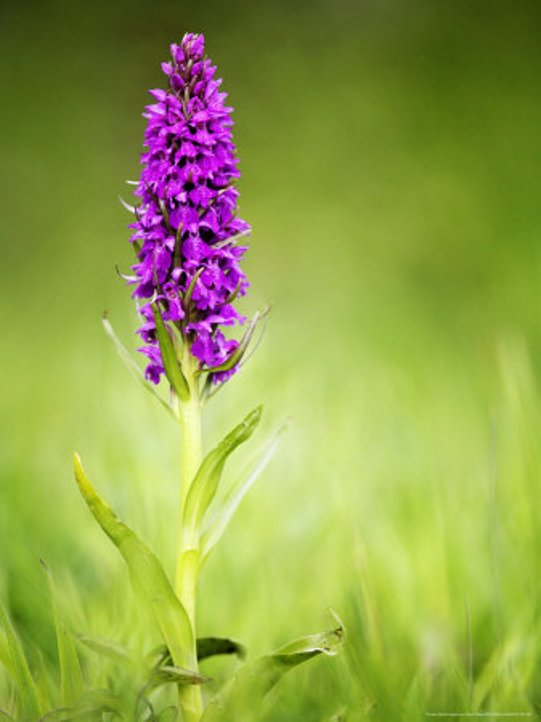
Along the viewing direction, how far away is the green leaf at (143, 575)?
13.1 inches

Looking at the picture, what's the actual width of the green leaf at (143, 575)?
0.4 inches

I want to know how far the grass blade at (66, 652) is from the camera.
12.9 inches

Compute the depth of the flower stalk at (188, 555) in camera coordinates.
13.7 inches

